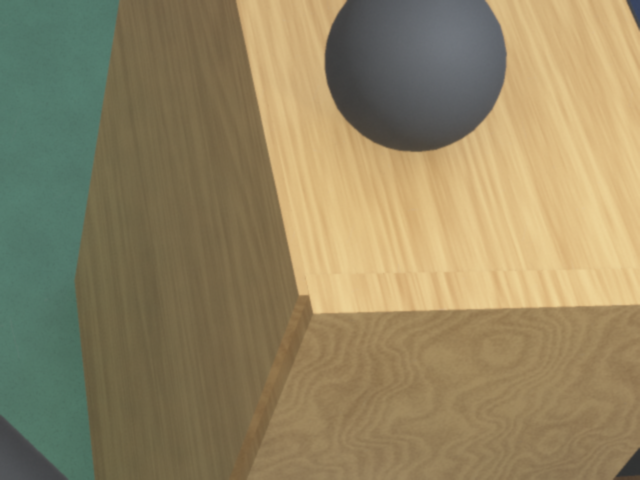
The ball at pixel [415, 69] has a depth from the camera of 19 in.
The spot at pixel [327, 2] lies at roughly 22 in from the camera.
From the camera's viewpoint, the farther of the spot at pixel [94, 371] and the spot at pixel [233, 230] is the spot at pixel [94, 371].
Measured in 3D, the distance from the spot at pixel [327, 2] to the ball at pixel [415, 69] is 4 in.
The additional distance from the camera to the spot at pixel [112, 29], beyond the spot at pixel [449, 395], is 28 in.
